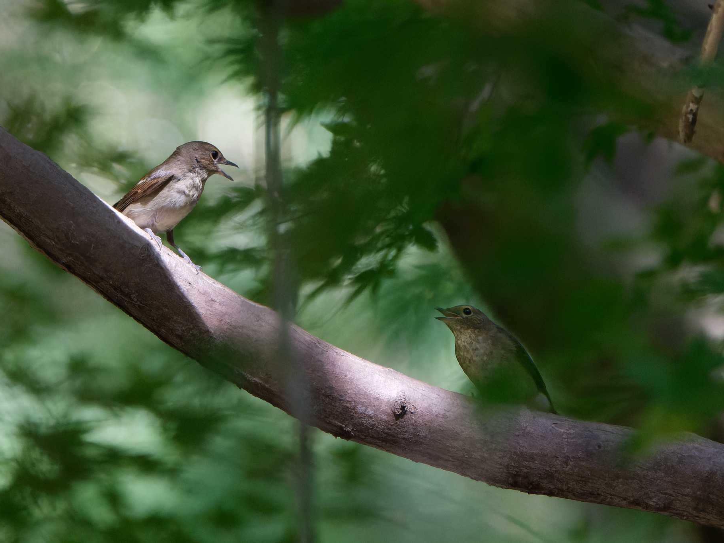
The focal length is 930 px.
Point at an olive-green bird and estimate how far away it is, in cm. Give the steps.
Position in the image: (493, 357)
Edge pixels: (440, 308), (552, 412)
Span in the image = √((552 - 440)² + (412 - 308)²) = 153 px
Actual span ≈ 10.7 cm
Distance from the camera = focal length × actual span / span in the image = 930 × 10.7 / 153 = 65.0 cm
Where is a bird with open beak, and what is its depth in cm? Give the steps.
Position in the image: (173, 190)
Edge pixels: (139, 226), (214, 146)
Span in the image = √((214 - 139)² + (226 - 146)²) = 110 px
Actual span ≈ 9.8 cm
Distance from the camera = focal length × actual span / span in the image = 930 × 9.8 / 110 = 82.9 cm
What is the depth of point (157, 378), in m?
1.03
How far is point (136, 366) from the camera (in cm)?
105.5
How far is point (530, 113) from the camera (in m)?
0.39
